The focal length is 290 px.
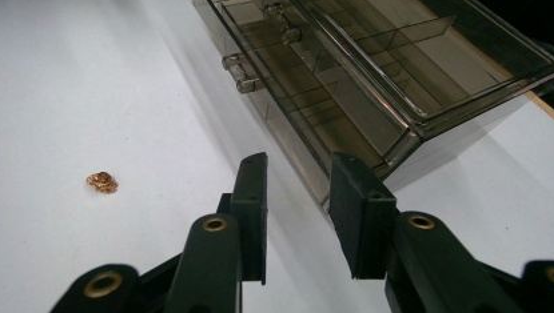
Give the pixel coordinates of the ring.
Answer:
(102, 181)

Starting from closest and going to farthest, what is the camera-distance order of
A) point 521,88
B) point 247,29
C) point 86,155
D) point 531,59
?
1. point 521,88
2. point 531,59
3. point 86,155
4. point 247,29

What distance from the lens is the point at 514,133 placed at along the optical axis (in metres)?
0.29

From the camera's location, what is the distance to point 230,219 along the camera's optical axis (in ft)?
0.23

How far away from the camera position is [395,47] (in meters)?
0.21

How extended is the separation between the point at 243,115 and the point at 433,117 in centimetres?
15.7

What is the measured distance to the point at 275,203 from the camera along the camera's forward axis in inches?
8.45

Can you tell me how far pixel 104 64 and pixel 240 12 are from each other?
13.4cm

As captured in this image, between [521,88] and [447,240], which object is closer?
[447,240]

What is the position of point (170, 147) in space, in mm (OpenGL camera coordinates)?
(-84, 7, -227)

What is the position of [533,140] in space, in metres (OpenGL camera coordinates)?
(0.254, 0.016, -0.288)

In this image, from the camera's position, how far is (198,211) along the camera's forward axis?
203 mm

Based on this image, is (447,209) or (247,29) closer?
(447,209)

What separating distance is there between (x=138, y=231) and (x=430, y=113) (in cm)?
18.7

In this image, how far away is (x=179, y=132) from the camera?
235 millimetres

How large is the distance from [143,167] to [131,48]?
0.14 metres

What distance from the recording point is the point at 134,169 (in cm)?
21.3

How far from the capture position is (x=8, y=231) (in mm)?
180
